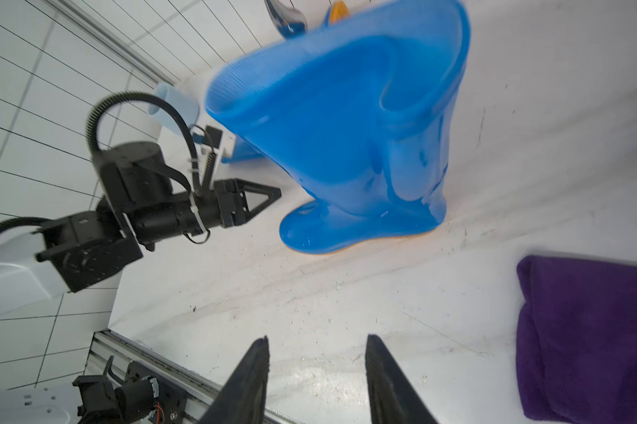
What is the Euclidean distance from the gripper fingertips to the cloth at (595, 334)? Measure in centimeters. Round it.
30
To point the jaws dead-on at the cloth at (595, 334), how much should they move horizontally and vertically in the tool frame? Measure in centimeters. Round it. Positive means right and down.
(26, 11)
